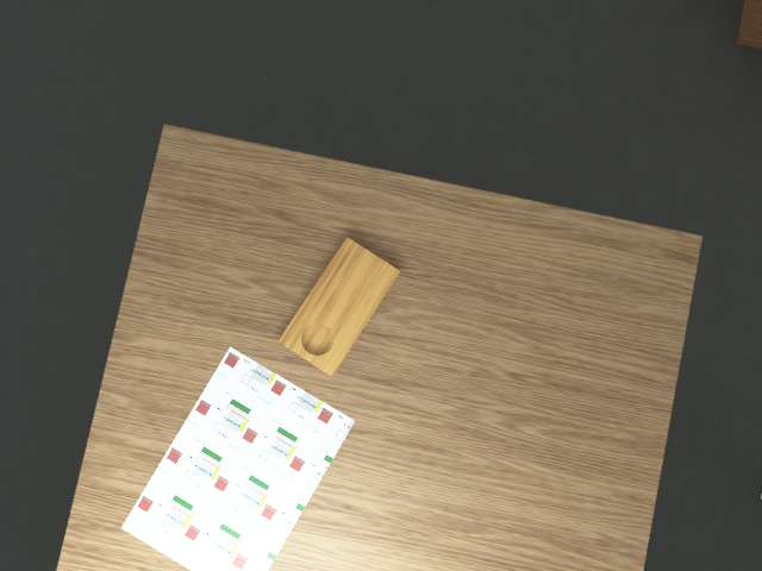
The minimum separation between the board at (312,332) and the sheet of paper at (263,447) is 38 mm.
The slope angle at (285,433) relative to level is 0 deg.
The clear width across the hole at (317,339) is 46 mm.
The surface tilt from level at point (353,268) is 0 deg.
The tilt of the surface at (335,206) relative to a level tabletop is 0 deg.
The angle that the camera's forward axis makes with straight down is 5 deg.
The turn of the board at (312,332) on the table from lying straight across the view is 57 deg.
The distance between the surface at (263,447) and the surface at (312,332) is 179 mm.
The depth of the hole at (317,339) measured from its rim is 7 mm.
